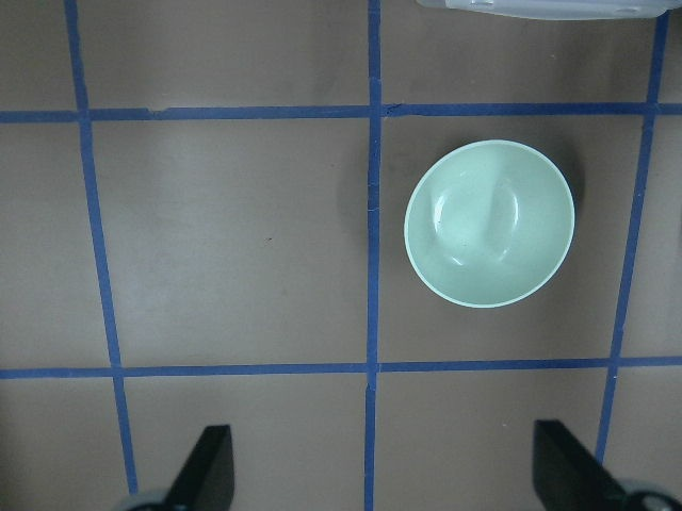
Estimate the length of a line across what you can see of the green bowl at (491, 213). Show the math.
Actual size: about 13.6 cm
Edges: (428, 286), (551, 162)
Size in the image = sqrt((551 - 428)^2 + (286 - 162)^2) = 175 px
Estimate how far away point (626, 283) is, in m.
0.47
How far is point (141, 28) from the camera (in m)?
0.40
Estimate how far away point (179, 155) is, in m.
0.43
